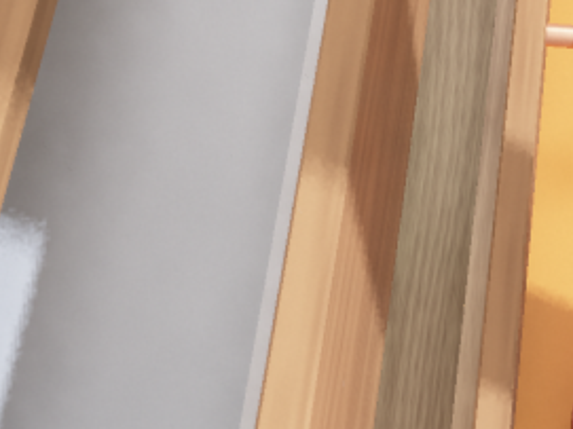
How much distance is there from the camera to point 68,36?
17.10 inches

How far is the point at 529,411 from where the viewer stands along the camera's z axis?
49.2 cm

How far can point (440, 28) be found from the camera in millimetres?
547

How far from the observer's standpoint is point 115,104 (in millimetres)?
422

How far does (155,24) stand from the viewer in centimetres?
43.0

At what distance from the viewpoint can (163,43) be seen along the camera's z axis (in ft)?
1.40

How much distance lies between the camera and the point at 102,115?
0.42 meters
